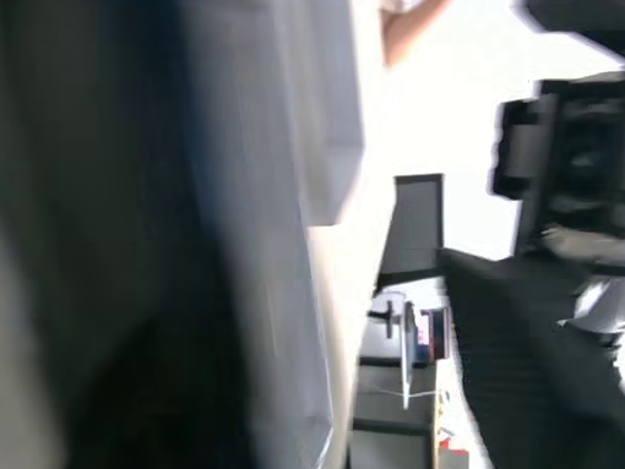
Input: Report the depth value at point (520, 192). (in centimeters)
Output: 18.1
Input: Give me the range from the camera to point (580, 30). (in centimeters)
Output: 14.7
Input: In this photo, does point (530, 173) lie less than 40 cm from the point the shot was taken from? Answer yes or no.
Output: Yes
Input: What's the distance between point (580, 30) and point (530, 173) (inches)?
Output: 2.0
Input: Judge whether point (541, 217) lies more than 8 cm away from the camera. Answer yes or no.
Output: Yes
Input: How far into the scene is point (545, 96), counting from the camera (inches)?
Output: 6.7
